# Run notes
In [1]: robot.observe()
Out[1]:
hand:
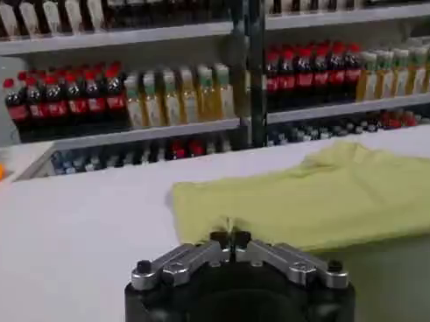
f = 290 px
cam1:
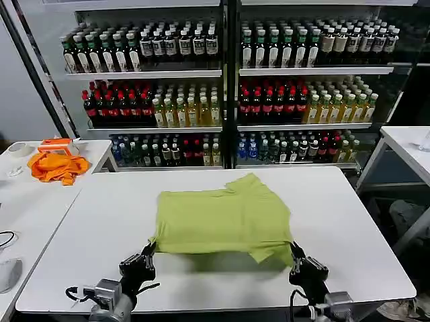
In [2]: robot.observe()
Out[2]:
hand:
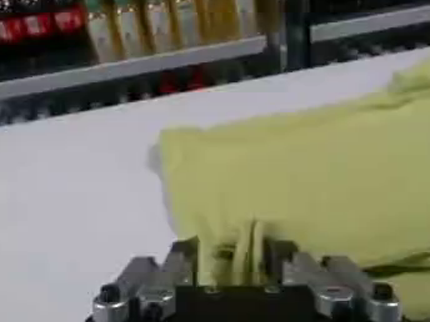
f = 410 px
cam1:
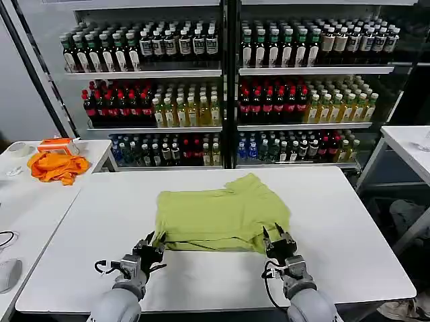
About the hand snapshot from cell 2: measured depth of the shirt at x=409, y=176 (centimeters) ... 32
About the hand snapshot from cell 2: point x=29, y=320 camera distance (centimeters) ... 24
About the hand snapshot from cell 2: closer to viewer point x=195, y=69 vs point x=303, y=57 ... point x=303, y=57
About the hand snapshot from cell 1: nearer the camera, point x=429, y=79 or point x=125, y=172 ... point x=125, y=172
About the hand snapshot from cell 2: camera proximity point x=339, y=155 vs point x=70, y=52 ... point x=339, y=155
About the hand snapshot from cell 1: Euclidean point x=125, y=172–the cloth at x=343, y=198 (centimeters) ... 43
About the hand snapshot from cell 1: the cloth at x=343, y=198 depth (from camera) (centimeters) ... 46
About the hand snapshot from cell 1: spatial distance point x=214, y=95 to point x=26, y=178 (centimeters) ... 71
